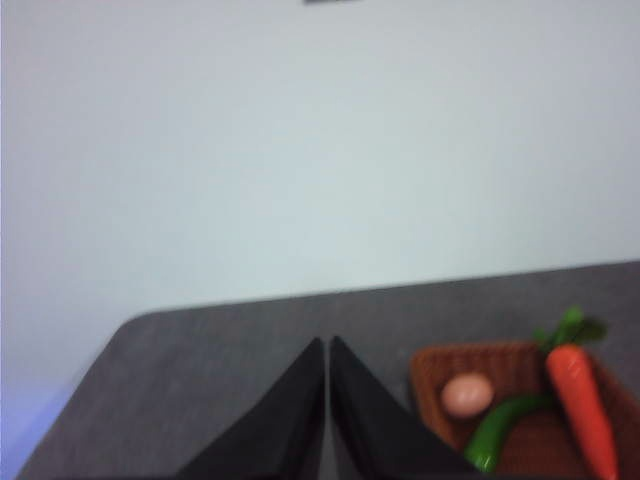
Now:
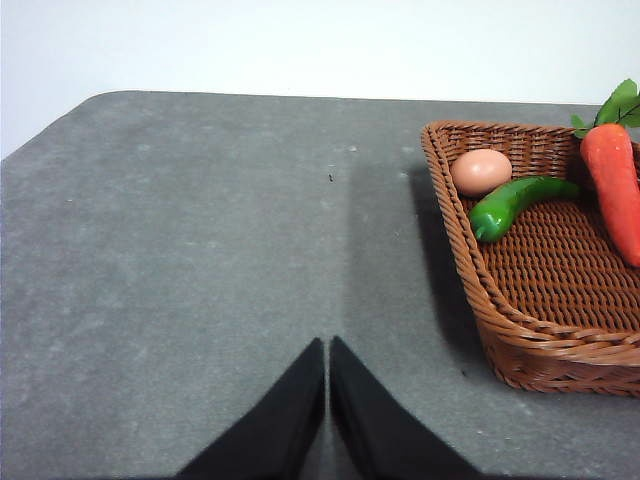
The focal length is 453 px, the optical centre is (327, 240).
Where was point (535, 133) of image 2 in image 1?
[507, 352]
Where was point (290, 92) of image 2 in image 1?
[294, 293]
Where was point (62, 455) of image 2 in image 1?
out of view
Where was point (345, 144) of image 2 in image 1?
hidden
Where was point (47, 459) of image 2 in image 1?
out of view
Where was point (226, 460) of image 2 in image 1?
on the gripper
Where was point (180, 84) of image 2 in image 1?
[199, 300]
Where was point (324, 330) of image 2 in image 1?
out of view
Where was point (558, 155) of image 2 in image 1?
[530, 369]
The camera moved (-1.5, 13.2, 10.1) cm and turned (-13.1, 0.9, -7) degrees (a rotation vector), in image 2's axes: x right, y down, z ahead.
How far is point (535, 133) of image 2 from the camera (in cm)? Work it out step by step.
Match in image 1: (507, 352)
Lens distortion: small
With the camera's turn undone = (507, 352) rotated by (13.1, -0.9, 7) degrees = (485, 266)
Disparity in y = 266 − 133 = 133 px
Pixels from centre = 266 − 240 = 26 px
Depth = (focal length × move down − pixels from centre × move ahead) ÷ disparity = (453 × 13.2 − 26 × 10.1) ÷ 133 = (5979.6 − 262.6) ÷ 133 = 5717 ÷ 133 = 43.0 cm
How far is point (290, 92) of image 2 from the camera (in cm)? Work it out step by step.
Match in image 1: (294, 293)
Lens distortion: small
With the camera's turn undone = (294, 293) rotated by (13.1, -0.9, 7) degrees = (287, 184)
Disparity in y = 184 − 92 = 92 px
Pixels from centre = 184 − 240 = -56 px
Depth = (focal length × move down − pixels from centre × move ahead) ÷ disparity = (453 × 13.2 − (-56) × 10.1) ÷ 92 = (5979.6 − (-565.6)) ÷ 92 = 6545.2 ÷ 92 = 71.1 cm
